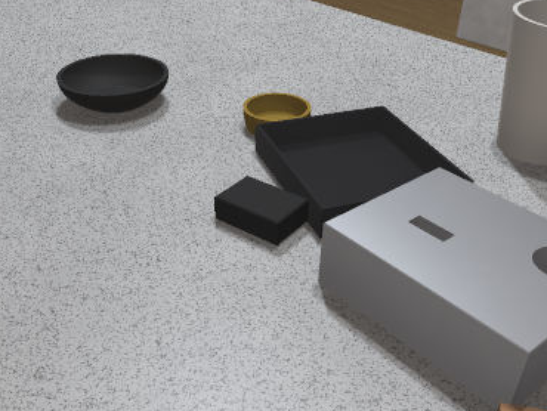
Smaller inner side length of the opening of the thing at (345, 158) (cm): 9.5
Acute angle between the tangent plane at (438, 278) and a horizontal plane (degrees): 0
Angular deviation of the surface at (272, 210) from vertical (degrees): 89
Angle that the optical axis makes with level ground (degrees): 33
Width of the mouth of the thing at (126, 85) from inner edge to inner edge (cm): 8.1
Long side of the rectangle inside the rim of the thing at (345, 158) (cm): 10.9
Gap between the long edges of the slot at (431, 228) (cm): 0.9
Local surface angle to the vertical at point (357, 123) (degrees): 0
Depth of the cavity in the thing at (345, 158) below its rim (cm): 1.8
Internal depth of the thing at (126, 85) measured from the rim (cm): 2.1
